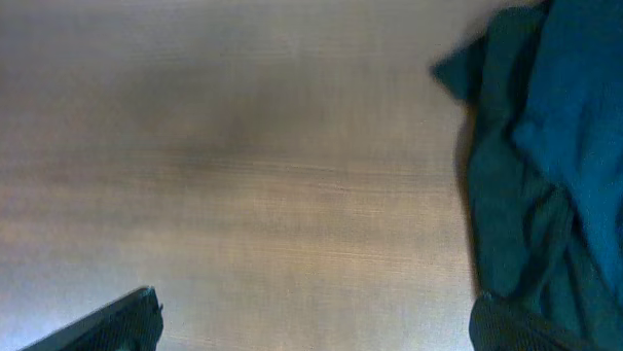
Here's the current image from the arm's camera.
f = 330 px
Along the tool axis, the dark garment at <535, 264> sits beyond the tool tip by 6.9 inches.
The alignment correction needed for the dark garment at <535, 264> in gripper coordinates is 7.8 inches to the right and 4.7 inches down.
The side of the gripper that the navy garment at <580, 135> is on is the right.
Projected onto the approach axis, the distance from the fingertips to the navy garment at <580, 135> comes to 9.0 inches.
